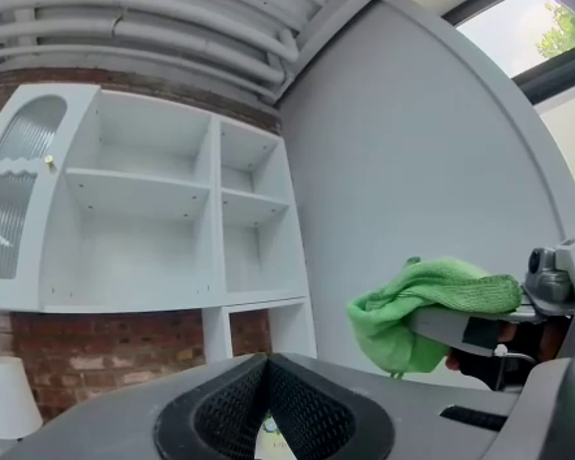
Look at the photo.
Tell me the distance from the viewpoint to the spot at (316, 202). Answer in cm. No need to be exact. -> 108 cm
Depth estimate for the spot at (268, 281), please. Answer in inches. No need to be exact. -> 30 in
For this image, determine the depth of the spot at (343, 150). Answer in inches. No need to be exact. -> 38 in
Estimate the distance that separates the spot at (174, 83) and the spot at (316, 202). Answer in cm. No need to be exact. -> 111 cm
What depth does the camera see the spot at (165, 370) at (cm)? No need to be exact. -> 49 cm
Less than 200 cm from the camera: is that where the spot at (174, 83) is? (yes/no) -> yes
